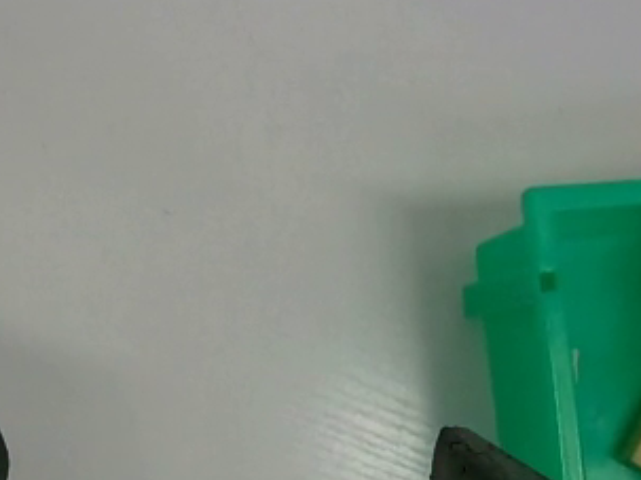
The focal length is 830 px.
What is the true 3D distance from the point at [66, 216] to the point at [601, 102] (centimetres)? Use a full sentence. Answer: The actual distance between the point at [66, 216] and the point at [601, 102] is close to 24.9 centimetres.
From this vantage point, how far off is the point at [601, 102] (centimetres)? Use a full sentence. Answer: Measured from the camera, the point at [601, 102] is 40.4 centimetres away.
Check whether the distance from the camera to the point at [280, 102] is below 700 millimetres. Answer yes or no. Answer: Yes
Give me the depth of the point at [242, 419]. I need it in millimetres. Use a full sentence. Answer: The point at [242, 419] has a depth from the camera of 346 millimetres.
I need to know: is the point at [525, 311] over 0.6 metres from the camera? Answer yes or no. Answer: No
